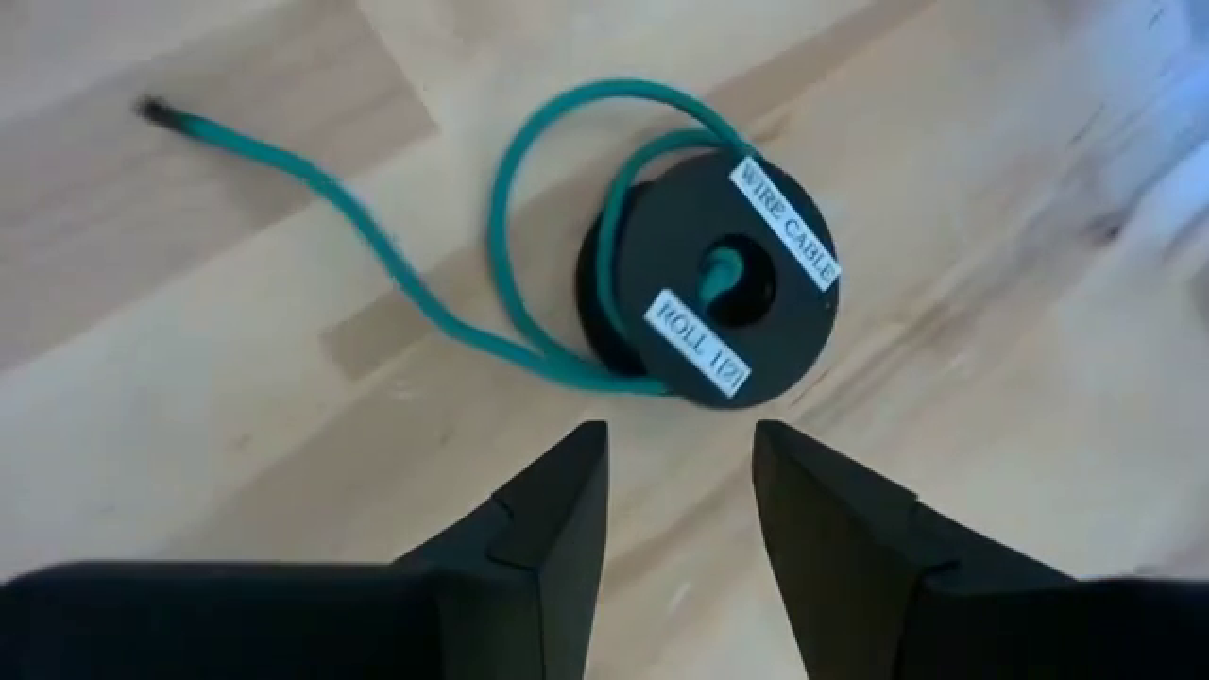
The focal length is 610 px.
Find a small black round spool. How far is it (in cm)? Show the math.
Pixel: (690, 216)
Endpoints: (626, 203), (778, 393)
Size in the image = sqrt((778 - 626)**2 + (393 - 203)**2) = 243 px
Real size ~ 6.6 cm
Depth = focal length * real size / size in the image = 610 * 6.6 / 243 = 16.6 cm
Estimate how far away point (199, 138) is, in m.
0.145
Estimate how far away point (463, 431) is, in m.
0.171
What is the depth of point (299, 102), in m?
0.153
